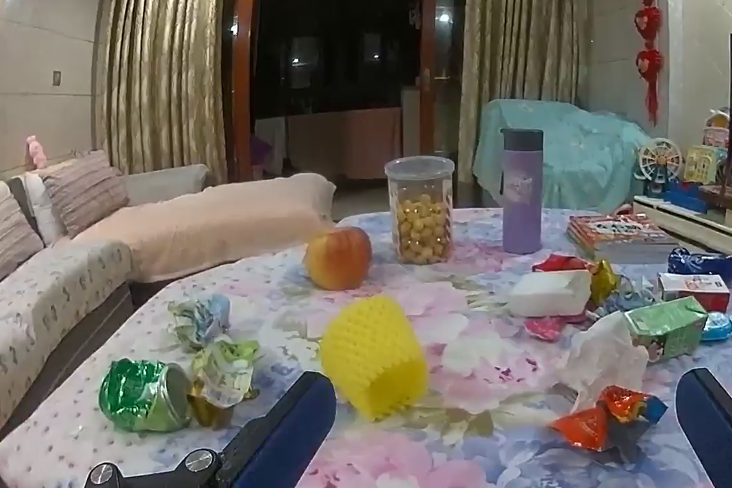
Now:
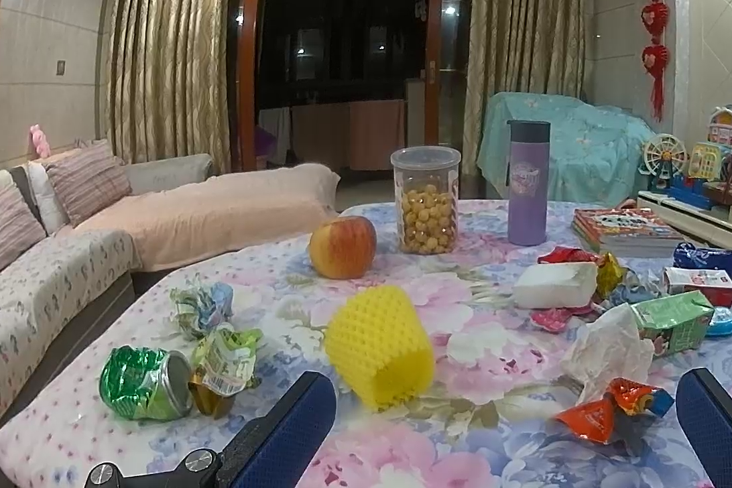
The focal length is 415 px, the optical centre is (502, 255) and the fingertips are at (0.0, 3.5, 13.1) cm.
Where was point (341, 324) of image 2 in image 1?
[334, 335]
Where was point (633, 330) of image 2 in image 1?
[626, 337]
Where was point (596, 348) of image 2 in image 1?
[590, 355]
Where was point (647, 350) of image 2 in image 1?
[641, 357]
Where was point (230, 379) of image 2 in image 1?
[228, 390]
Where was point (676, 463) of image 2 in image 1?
[670, 468]
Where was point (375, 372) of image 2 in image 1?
[370, 383]
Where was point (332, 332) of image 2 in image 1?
[326, 343]
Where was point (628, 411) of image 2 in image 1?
[621, 418]
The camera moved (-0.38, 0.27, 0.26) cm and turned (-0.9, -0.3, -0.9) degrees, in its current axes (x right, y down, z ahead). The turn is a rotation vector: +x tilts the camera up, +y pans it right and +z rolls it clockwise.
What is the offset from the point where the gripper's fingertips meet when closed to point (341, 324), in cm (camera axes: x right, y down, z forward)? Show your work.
In image 1: (334, 335)
Lens distortion: small
Without the rotation = (334, 335) rotated by (0.9, 0.3, 0.9) degrees = (336, 325)
Shift in x = 336 − 341 = -5 px, too small to triangulate
Depth by eye ≈ 28.5 cm
Right of the camera ≈ -11.8 cm
Down from the camera ≈ 5.0 cm
Offset = (right, down, depth) − fingertips = (-11.8, 5.0, 28.5) − (0.0, 3.5, 13.1) = (-11.8, 1.5, 15.4) cm
If I closed now, would that point be between the fingertips? no
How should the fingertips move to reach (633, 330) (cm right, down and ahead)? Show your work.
In image 1: (626, 337)
Lens distortion: small
Without the rotation = (626, 337) rotated by (0.9, 0.3, 0.9) degrees = (627, 332)
Shift in x = 627 − 633 = -6 px, too small to triangulate
Depth by eye ≈ 29.9 cm
Right of the camera ≈ 9.9 cm
Down from the camera ≈ 5.7 cm
Offset = (right, down, depth) − fingertips = (9.9, 5.7, 29.9) − (0.0, 3.5, 13.1) = (9.9, 2.2, 16.8) cm
If I closed now, would that point be between the fingertips? no
